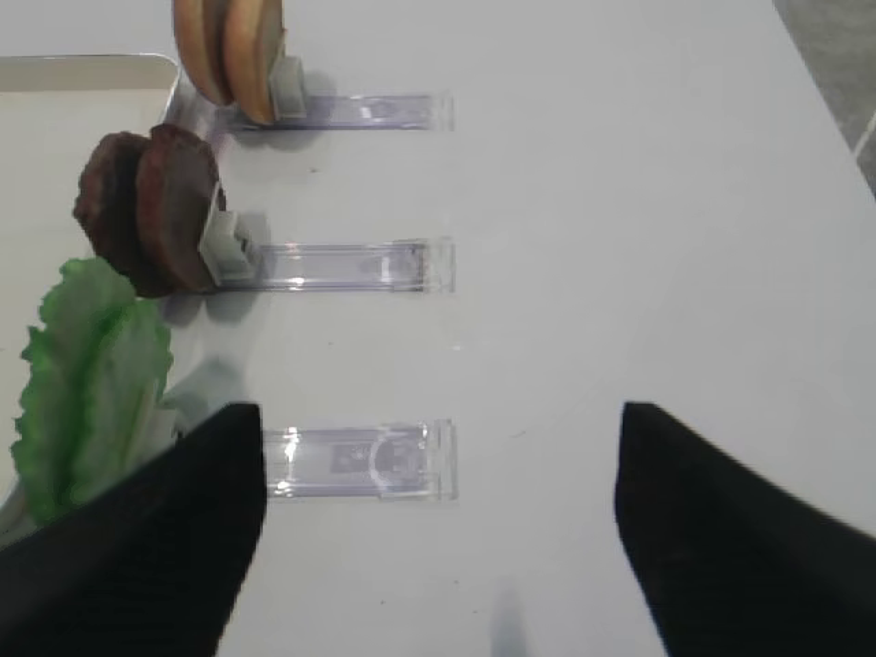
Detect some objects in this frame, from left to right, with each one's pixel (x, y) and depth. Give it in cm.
1. beige tray: [54, 111]; 50.4 cm
2. green toy lettuce: [100, 360]; 25.5 cm
3. brown toy meat patty: [106, 204]; 33.1 cm
4. brown toy meat patty: [177, 174]; 34.1 cm
5. toy burger bun: [200, 25]; 41.4 cm
6. toy burger bun: [253, 36]; 41.5 cm
7. clear plastic rail: [388, 461]; 33.6 cm
8. clear plastic rail: [412, 266]; 40.9 cm

